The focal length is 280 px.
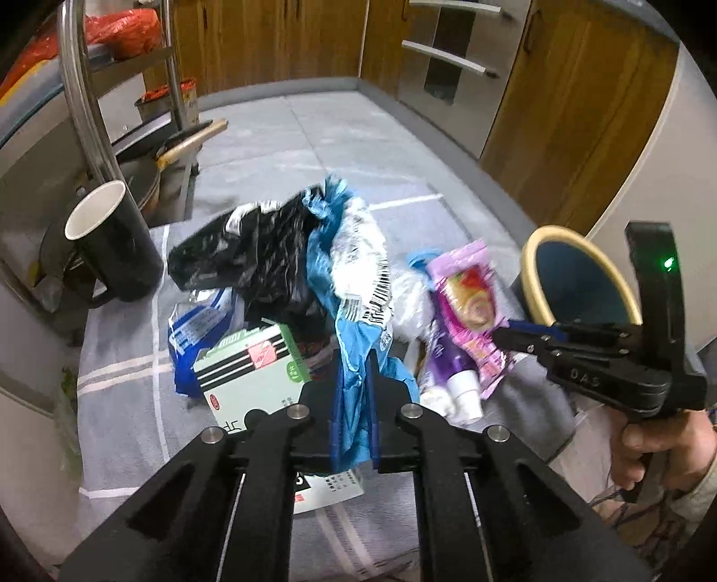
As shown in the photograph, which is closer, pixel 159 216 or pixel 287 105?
pixel 159 216

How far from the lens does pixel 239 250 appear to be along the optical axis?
17.0 cm

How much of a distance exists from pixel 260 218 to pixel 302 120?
1113mm

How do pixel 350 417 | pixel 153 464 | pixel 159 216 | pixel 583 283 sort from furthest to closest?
pixel 159 216 → pixel 583 283 → pixel 153 464 → pixel 350 417

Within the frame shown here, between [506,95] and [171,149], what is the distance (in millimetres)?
840

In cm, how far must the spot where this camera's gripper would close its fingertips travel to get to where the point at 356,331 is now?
1.9

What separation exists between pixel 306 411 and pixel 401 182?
817 mm

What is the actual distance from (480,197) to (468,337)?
0.737m

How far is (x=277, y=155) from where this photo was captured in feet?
2.711

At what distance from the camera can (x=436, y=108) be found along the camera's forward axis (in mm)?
808

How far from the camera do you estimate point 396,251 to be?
307 mm

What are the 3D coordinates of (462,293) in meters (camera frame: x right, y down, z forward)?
(0.086, -0.001, 0.210)

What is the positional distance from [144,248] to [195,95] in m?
0.874

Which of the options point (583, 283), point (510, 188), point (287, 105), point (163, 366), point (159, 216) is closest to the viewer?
point (163, 366)

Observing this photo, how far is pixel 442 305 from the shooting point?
0.688 ft

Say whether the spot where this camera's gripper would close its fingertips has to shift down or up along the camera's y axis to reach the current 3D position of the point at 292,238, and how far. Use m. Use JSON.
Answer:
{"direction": "up", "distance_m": 0.072}

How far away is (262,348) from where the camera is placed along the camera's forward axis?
16.3 cm

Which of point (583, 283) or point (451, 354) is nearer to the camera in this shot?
point (451, 354)

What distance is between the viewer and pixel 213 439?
6.2 cm

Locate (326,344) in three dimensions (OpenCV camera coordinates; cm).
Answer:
(-2.1, 3.7, 19.9)

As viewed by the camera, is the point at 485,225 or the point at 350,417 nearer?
the point at 350,417

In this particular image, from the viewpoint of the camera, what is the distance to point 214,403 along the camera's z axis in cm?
15.6

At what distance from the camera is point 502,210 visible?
2.295 feet

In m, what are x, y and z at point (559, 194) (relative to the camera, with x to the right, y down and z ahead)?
(0.488, -0.237, 0.492)

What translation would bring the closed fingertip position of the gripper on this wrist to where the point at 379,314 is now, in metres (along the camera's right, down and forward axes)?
(0.012, -0.025, 0.001)

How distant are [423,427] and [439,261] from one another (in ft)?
0.577

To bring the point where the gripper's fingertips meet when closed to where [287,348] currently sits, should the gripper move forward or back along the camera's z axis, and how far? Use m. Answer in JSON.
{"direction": "forward", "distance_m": 0.034}
